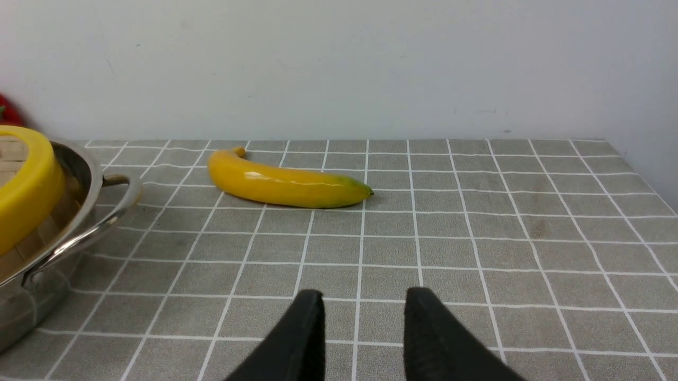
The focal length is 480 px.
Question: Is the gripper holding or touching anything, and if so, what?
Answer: Nothing

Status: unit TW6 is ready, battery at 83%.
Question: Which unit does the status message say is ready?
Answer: The unit that is ready is TW6.

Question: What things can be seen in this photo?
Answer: There is a yellow banana-like object with a green tip, a metal container with a handle and something yellow in it, a bit of something red, a grey tiled surface, a pale wall and two dark gripper fingers.

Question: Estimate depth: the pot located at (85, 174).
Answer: 38.3 centimeters

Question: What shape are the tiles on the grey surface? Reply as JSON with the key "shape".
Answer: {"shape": "rectangular"}

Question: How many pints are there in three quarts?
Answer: Six pints

